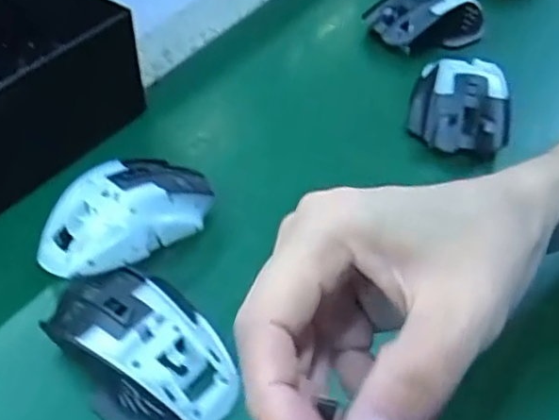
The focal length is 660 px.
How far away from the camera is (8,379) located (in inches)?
14.27

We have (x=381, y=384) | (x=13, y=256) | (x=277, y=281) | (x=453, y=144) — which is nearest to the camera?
(x=381, y=384)

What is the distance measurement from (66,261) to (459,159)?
0.283m

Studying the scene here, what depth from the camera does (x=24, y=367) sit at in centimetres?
36.6

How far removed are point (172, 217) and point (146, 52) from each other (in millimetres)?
224

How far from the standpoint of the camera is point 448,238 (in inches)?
7.64

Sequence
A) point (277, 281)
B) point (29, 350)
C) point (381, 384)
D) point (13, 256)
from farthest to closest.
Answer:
point (13, 256)
point (29, 350)
point (277, 281)
point (381, 384)

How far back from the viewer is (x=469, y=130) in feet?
1.593

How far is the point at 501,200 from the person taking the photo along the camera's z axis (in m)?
0.210

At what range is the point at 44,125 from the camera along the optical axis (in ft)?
1.566

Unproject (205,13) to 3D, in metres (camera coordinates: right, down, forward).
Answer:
(-0.068, -0.179, 0.608)

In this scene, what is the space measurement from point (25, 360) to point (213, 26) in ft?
1.157

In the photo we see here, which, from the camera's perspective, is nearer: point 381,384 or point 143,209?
point 381,384

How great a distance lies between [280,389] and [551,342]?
12.36 inches

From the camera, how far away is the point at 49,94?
468 mm

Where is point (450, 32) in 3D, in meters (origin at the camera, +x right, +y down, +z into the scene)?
(0.150, -0.156, 0.591)

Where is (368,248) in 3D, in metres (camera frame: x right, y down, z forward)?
(0.025, 0.011, 0.186)

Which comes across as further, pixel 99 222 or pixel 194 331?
pixel 99 222

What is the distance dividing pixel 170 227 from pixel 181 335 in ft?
0.256

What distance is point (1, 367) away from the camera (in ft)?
1.199

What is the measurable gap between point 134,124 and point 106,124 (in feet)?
0.072

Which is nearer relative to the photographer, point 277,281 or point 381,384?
point 381,384

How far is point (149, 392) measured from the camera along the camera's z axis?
32.9cm
